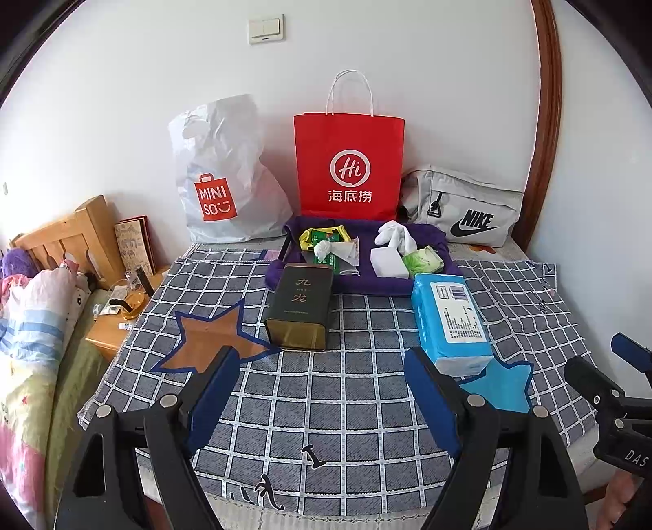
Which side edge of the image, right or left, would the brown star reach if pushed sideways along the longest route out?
Right
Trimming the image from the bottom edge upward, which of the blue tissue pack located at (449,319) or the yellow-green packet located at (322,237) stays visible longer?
The yellow-green packet
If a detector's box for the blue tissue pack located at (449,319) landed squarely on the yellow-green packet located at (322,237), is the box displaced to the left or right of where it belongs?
Left
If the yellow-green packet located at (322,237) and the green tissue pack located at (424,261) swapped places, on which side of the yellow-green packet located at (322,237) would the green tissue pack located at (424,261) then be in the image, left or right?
Left
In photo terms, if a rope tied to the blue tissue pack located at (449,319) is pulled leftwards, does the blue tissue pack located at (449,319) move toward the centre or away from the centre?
Toward the centre
